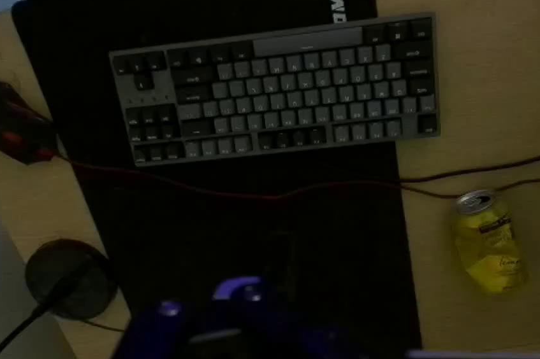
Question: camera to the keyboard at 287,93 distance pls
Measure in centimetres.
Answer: 53.1 centimetres

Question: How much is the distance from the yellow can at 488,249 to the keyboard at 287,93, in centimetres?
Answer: 29.4 centimetres

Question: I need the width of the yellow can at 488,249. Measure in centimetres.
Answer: 7.1 centimetres

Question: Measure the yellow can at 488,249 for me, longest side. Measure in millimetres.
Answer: 128 millimetres

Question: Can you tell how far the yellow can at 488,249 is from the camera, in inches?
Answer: 21.6 inches

